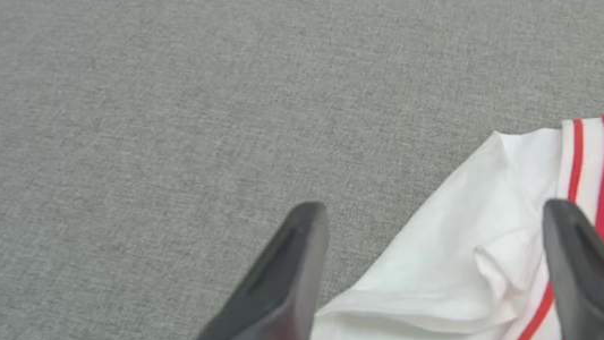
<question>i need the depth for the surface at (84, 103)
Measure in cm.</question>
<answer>26.0cm</answer>
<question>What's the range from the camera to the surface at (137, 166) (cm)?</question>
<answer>23.2cm</answer>
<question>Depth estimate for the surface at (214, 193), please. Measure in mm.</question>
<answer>218mm</answer>
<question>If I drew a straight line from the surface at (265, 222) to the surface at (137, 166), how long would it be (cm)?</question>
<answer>6.0cm</answer>
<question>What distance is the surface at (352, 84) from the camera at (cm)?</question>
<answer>24.9cm</answer>
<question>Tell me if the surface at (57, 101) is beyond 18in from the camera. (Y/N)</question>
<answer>N</answer>
